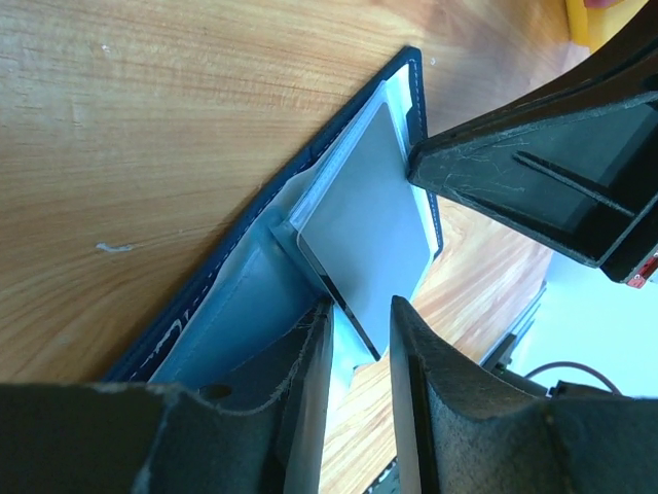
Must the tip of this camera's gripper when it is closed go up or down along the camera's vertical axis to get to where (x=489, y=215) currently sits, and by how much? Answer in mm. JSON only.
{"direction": "up", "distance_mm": 30}

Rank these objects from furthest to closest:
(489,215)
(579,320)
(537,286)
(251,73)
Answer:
1. (579,320)
2. (537,286)
3. (489,215)
4. (251,73)

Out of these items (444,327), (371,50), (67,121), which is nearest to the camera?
(67,121)

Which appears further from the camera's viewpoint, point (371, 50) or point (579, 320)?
point (579, 320)

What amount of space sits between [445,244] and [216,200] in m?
0.163

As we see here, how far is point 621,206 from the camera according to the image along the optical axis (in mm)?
146

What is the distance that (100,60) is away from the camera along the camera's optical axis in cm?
7.4

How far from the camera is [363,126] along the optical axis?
13.1cm

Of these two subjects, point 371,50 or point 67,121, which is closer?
point 67,121

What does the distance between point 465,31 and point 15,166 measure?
0.160 meters

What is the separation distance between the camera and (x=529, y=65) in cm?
25.1

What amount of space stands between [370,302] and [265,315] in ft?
0.167

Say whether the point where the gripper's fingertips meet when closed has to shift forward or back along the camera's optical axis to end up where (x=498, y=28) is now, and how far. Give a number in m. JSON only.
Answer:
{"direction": "forward", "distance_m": 0.047}

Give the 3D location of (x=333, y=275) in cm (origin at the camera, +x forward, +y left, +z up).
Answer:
(13.5, -0.2, -0.9)

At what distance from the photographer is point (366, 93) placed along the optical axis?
13.2cm

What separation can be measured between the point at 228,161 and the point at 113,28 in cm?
3.4

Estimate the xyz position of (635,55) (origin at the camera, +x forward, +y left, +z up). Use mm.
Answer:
(140, -102, 64)

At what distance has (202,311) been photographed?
10.4 cm

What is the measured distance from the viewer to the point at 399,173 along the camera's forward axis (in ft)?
0.506

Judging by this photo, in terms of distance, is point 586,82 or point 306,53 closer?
point 306,53

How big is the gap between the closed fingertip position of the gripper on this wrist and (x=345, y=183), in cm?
4.2

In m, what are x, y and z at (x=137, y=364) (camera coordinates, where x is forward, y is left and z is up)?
(0.097, 0.040, -0.025)

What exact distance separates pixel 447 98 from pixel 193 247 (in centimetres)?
12.6

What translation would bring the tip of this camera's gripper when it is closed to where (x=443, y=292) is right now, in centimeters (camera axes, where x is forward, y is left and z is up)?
(11.9, -6.0, -0.9)

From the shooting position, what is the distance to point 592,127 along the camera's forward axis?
0.141 m

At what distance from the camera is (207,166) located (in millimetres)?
98

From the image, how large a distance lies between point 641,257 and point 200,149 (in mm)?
147
